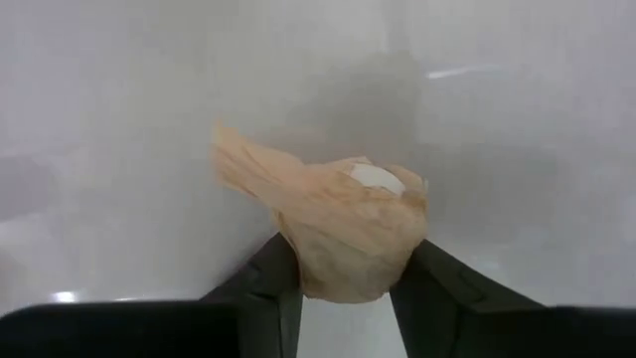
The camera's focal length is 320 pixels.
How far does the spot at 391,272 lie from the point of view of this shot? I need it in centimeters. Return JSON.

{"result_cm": 8.6}

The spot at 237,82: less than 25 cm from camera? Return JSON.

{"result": true}

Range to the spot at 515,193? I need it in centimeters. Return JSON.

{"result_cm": 10.8}

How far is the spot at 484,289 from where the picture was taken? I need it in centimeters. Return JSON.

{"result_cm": 6.4}

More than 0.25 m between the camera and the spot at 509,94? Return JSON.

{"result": false}

